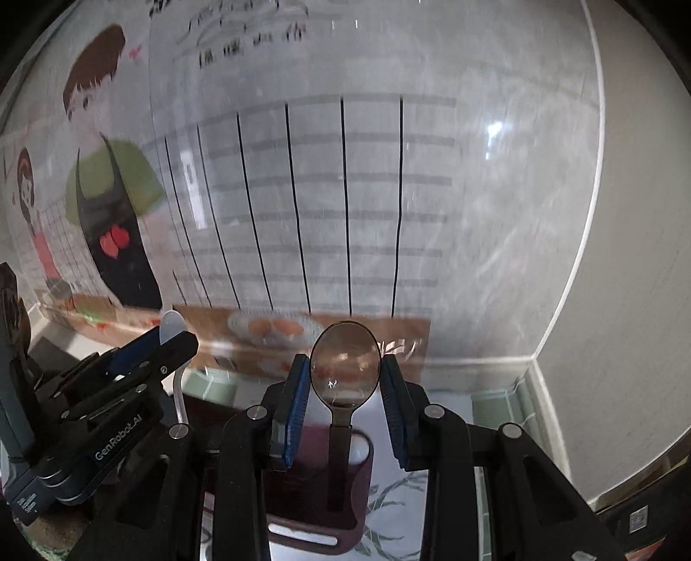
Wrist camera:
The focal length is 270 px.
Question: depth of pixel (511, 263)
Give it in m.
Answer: 0.203 m.

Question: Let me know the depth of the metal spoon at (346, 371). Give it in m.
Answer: Roughly 0.116 m.

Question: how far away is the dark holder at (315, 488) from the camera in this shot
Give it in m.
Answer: Roughly 0.142 m.

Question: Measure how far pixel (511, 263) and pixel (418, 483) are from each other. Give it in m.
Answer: I get 0.232 m.

